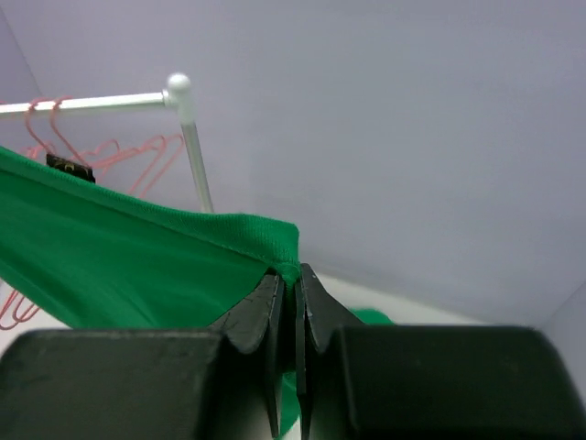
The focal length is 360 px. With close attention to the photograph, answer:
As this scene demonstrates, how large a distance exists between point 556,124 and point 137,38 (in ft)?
2.357

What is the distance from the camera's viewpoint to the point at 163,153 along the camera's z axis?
83.3 cm

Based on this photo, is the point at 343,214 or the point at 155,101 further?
the point at 343,214

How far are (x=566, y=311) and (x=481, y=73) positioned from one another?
0.500 meters

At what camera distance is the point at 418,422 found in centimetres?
2.9

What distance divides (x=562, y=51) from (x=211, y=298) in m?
0.563

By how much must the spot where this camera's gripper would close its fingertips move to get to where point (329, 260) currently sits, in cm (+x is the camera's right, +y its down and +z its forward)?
(9.4, 8.0, 71.6)

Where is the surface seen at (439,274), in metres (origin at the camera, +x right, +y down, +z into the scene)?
(0.324, 0.121, 0.775)

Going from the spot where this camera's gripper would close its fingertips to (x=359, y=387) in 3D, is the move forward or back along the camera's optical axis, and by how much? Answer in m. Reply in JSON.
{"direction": "back", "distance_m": 0.113}

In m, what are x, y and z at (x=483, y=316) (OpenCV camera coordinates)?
(0.437, 0.221, 0.805)

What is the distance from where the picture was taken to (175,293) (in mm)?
175

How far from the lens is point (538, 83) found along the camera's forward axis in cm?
50.1

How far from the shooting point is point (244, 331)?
7.7 cm

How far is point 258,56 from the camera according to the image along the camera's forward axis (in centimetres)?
61.1

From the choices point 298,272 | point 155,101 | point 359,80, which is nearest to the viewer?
point 298,272

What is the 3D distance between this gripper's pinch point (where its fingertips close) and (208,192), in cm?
47.2

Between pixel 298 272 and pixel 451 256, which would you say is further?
pixel 451 256

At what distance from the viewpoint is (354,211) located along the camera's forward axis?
74.8 centimetres

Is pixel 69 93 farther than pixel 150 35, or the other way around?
pixel 69 93

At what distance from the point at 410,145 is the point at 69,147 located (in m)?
0.801

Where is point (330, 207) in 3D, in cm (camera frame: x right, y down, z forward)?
(8.7, -2.3, 76.2)

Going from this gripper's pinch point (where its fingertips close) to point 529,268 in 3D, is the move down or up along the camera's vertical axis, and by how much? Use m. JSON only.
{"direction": "down", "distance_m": 0.075}

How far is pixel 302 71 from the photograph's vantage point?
23.72 inches

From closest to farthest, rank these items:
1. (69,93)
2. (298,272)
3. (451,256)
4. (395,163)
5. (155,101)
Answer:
(298,272) < (155,101) < (395,163) < (451,256) < (69,93)

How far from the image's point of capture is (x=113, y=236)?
0.170 meters

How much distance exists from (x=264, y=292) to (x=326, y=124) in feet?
1.897

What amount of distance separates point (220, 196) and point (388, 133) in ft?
1.387
